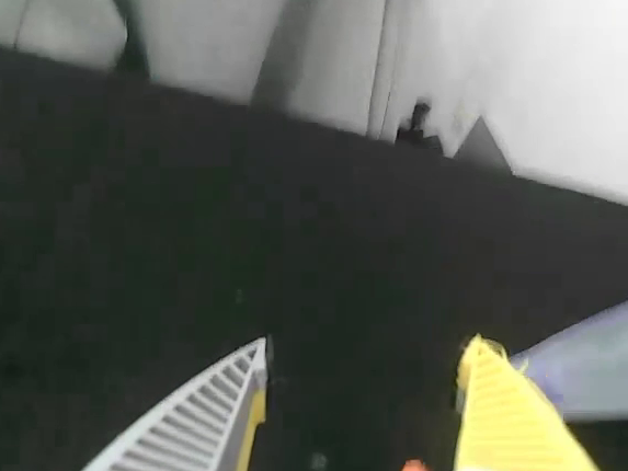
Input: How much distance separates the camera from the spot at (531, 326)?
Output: Approximately 33.9 centimeters.
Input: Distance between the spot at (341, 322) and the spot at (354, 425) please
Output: 6.6 centimeters
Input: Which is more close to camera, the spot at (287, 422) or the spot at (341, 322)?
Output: The spot at (287, 422) is nearer the lens.
